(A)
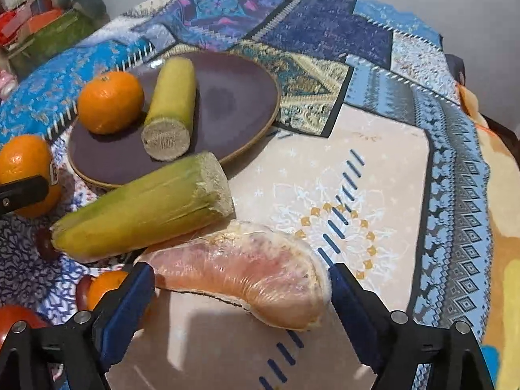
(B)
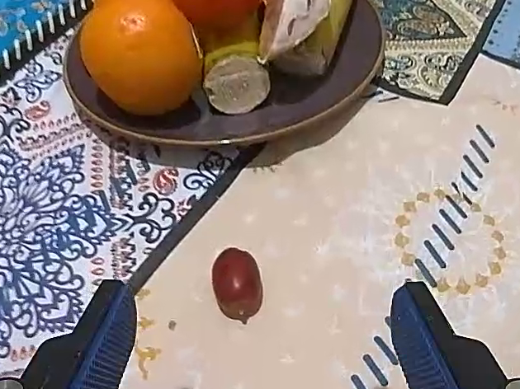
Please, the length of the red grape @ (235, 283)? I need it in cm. About 3.1 cm, I think.
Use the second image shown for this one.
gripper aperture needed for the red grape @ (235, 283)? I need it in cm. Something like 1.9 cm.
